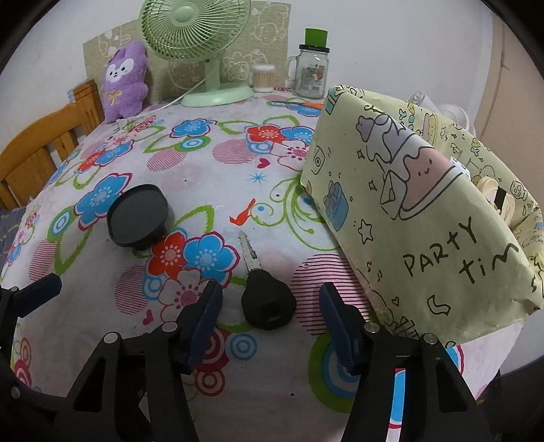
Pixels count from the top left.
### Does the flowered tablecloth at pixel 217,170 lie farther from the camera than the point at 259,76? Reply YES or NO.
NO

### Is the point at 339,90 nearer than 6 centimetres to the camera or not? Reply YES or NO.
NO

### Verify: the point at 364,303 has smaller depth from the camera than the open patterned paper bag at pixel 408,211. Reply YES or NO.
NO

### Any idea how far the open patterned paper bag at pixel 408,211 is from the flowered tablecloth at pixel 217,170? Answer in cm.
Close to 18.1 centimetres.

